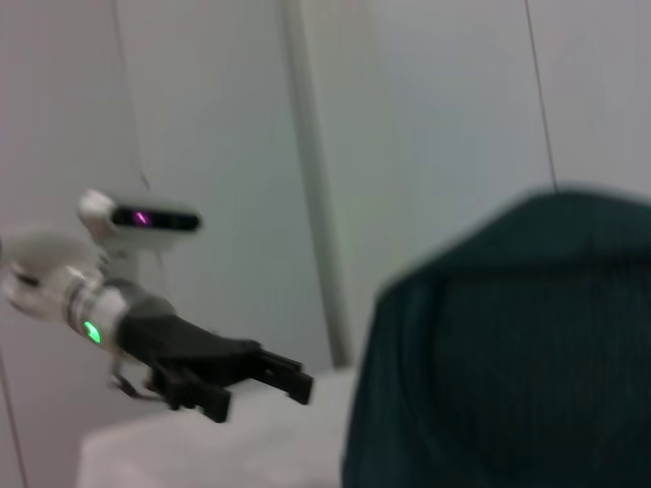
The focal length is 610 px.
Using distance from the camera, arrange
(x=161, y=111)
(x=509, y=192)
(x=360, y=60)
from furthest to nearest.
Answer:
1. (x=161, y=111)
2. (x=360, y=60)
3. (x=509, y=192)

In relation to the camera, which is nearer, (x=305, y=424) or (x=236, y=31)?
(x=305, y=424)

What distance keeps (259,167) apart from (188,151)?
0.148 m

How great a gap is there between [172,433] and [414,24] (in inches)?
24.82

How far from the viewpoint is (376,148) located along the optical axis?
1046 millimetres

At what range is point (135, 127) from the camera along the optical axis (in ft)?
4.135

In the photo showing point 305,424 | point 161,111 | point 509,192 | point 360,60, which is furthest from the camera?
point 161,111

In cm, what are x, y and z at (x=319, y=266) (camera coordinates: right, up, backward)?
(-2.7, -4.4, -131.2)

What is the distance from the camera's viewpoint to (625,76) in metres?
0.607

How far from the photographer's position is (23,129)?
123.0 cm

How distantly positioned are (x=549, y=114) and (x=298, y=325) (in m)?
0.751

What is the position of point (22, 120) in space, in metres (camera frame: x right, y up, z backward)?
(-0.612, 0.249, -1.230)

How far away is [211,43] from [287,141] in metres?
0.255

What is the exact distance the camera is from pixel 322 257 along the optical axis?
1.313m

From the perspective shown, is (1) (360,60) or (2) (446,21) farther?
(1) (360,60)

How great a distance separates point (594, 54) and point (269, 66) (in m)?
0.800

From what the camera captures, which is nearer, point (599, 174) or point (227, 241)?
point (599, 174)

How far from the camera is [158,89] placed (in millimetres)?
1268

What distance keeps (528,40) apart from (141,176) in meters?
0.834

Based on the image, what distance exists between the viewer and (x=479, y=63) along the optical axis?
2.549 feet

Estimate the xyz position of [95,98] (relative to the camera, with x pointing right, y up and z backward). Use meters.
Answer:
(-0.478, 0.299, -1.252)

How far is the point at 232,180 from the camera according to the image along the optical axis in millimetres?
1284

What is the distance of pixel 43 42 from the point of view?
1.239 metres
